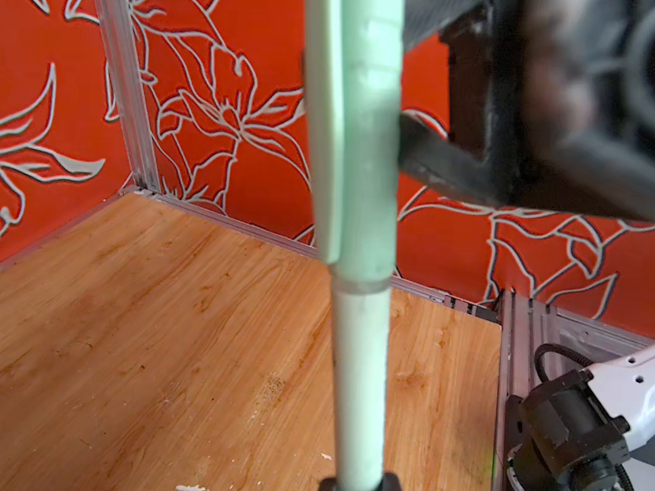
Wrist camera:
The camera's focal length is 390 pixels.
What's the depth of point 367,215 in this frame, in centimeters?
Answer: 6.7 cm
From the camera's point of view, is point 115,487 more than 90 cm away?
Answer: No
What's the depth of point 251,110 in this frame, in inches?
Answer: 27.0 in
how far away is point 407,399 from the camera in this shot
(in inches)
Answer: 19.2 in
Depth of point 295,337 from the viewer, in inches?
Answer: 21.6 in
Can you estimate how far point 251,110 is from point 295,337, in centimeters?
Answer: 36.7 cm
